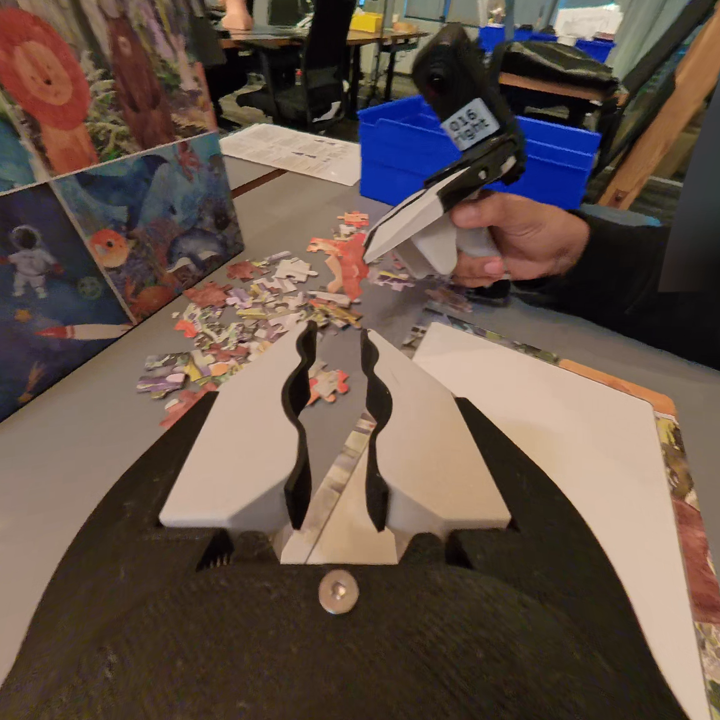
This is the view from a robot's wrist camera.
The paper sheet @ (291, 149) is at a depth of 61.6 cm.
Along the camera's viewing axis, point (425, 15) is 473.1 cm out.
As the crow flies, point (285, 446) to the paper sheet @ (291, 149) is 68.4 cm.
The image puts point (168, 201) at a depth of 26.7 cm.
Between the blue bin @ (412, 158) and point (587, 424), the one that lies farther from the camera is the blue bin @ (412, 158).
The depth of the white puzzle board @ (529, 417) is 25.7 cm.
The distance from the camera to point (656, 173) is 329.0 cm.
